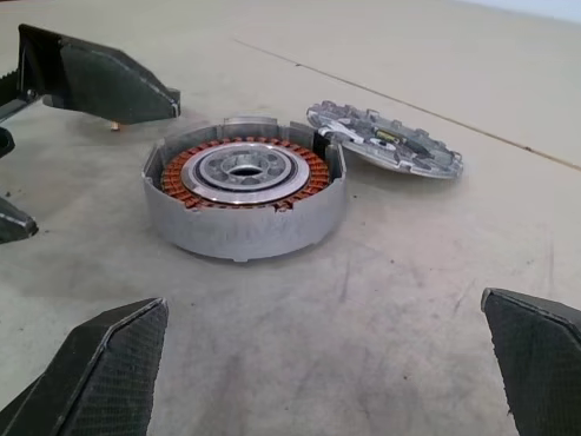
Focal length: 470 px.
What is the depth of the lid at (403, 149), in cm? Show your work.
True size ≈ 8.7 cm
Edges: (308, 109), (461, 174)
Size in the image = √((461 - 308)² + (174 - 109)²) = 166 px
Distance from the camera = focal length × true size / size in the image = 470 × 8.7 / 166 = 24.6 cm
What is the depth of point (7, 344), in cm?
14.9
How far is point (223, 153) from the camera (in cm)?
21.4
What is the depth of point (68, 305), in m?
0.164
